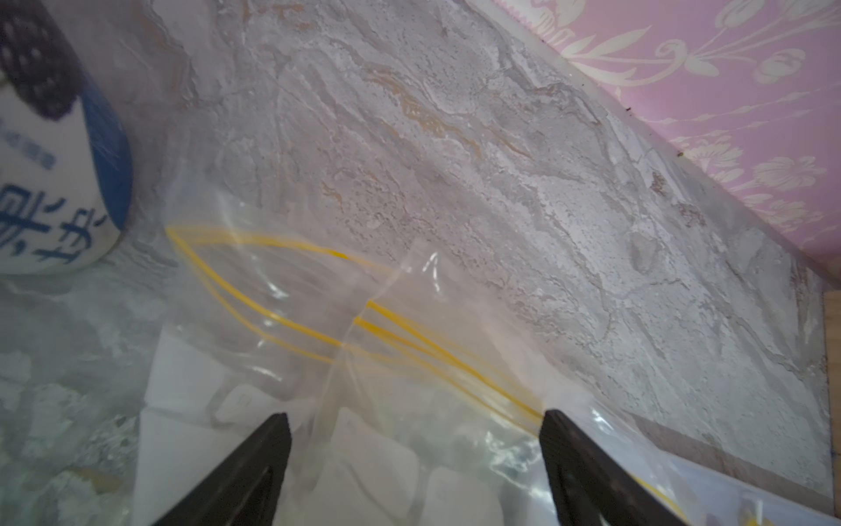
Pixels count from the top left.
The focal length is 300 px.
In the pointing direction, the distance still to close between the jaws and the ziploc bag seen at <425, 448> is 2 centimeters.
